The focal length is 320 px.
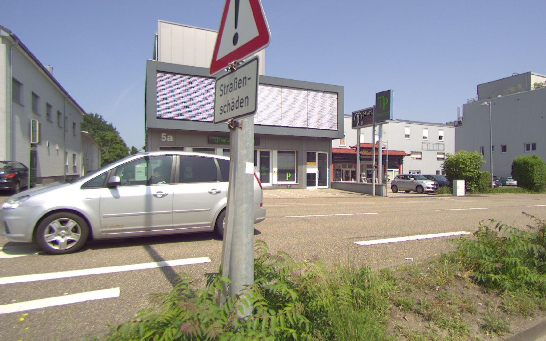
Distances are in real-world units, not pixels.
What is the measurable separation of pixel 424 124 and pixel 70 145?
4688cm

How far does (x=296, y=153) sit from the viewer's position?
2326 centimetres

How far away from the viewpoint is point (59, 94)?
94.4 ft

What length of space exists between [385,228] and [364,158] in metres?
33.6

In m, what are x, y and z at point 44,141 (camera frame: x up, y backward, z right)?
(2.08, -24.07, -16.96)

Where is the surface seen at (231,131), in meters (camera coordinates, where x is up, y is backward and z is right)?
(2.51, -21.30, -2.78)

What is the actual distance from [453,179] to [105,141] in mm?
76855

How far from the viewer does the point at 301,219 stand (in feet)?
27.5

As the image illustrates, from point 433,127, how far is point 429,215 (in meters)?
44.9

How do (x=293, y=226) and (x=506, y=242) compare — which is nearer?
(x=506, y=242)

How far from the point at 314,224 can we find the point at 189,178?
10.6 ft

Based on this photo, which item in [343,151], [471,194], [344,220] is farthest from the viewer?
[343,151]

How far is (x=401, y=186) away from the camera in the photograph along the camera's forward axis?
81.5 feet

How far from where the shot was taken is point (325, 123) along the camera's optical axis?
2279 cm

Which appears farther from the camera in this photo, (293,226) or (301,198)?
(301,198)

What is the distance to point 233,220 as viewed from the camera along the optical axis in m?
5.89

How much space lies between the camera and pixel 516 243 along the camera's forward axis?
12.1 feet

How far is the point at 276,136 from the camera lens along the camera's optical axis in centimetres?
171

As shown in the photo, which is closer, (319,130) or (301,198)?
(301,198)

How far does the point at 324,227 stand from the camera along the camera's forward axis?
7159 millimetres

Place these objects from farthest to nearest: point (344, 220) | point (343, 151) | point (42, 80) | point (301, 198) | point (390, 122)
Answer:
point (390, 122)
point (343, 151)
point (42, 80)
point (301, 198)
point (344, 220)

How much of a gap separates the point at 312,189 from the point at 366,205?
9142 mm

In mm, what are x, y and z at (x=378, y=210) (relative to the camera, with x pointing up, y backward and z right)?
(-1293, -10421, 3541)
